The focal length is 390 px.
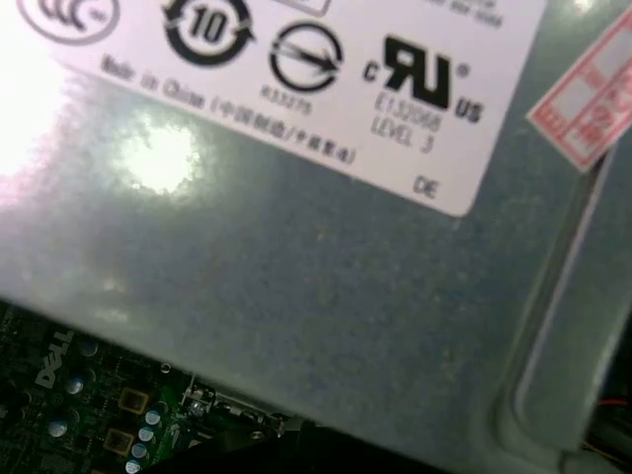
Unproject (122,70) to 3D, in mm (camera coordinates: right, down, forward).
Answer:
(-15, -14, 31)

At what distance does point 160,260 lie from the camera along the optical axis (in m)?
0.031

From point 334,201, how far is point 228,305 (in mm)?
12

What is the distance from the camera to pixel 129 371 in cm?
17.1

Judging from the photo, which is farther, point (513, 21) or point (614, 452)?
point (614, 452)

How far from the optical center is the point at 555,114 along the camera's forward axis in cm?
3.2

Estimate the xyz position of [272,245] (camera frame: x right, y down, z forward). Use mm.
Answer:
(-4, 0, 31)

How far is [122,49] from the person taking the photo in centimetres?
3.1

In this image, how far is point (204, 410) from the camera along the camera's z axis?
0.558 ft

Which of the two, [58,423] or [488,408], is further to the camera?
[58,423]

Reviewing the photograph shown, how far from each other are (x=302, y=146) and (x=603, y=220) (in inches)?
1.02

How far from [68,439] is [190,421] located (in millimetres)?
54

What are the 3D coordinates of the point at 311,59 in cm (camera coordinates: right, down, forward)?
(0.0, -1.5, 3.1)

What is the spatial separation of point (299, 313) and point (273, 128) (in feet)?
0.049

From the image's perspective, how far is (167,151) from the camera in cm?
3.1

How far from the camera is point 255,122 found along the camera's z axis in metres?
0.031

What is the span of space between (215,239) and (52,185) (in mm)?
14

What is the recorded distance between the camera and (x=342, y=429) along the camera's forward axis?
32 millimetres

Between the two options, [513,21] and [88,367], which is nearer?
[513,21]

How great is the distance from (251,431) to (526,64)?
17.7 cm

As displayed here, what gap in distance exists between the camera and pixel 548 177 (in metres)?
0.032
